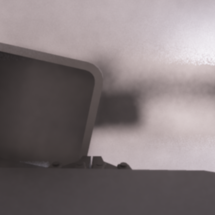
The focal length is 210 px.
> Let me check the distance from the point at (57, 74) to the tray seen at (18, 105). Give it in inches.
Approximately 1.8 inches
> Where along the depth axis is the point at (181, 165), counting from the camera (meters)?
Approximately 0.201 meters
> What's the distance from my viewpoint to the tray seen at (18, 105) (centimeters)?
Approximately 18.4 centimeters
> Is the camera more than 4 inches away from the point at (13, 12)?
Yes
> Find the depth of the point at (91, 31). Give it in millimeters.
Approximately 176 millimeters
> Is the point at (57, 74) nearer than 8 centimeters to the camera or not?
No
